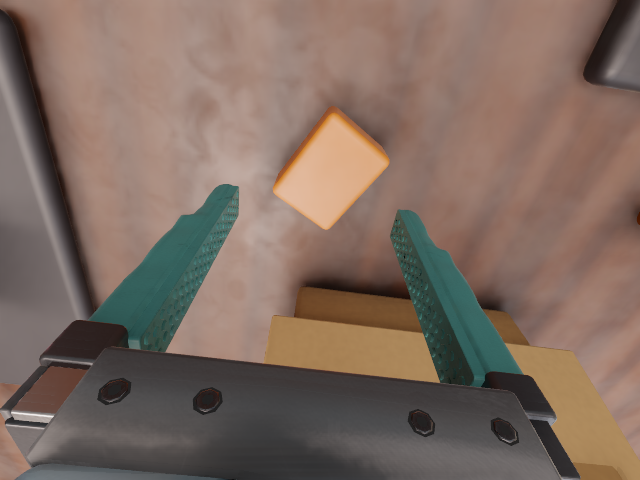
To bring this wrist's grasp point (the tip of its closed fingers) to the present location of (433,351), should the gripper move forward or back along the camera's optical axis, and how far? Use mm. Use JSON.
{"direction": "back", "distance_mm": 65}

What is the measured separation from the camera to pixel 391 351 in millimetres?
202

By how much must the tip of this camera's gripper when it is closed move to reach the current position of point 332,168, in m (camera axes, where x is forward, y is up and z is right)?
(0.017, 0.027, 0.009)

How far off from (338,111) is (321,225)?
0.068 meters

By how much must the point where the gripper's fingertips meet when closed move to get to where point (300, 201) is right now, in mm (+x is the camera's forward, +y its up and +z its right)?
(28, 9, -10)

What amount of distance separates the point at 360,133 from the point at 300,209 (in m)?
0.057

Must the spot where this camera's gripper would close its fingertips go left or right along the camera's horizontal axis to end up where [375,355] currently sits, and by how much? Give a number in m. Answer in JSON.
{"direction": "right", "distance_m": 0.036}

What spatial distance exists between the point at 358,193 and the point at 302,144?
0.148 ft

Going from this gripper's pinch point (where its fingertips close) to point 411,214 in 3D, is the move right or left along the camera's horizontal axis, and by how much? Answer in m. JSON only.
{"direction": "right", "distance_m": 0.047}

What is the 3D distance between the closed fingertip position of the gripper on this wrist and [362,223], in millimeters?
76

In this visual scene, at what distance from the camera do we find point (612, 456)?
0.172m

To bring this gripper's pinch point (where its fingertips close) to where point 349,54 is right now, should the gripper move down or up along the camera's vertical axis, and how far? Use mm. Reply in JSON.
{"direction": "up", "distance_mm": 91}

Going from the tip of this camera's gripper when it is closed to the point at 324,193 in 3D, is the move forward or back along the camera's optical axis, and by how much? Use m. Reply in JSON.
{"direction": "forward", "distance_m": 0.025}

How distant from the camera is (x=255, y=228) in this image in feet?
0.785

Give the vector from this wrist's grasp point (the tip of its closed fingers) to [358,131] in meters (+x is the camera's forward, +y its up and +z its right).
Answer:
(0.010, 0.045, 0.023)

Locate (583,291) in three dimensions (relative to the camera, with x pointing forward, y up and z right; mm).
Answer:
(264, -42, 217)

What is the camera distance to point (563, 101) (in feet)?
0.630

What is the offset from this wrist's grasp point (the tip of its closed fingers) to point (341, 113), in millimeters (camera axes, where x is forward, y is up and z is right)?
(16, 58, 14)

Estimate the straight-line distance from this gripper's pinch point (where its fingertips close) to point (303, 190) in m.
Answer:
0.029

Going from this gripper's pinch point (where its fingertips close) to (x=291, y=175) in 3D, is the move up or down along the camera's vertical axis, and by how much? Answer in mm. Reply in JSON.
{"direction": "up", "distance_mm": 23}
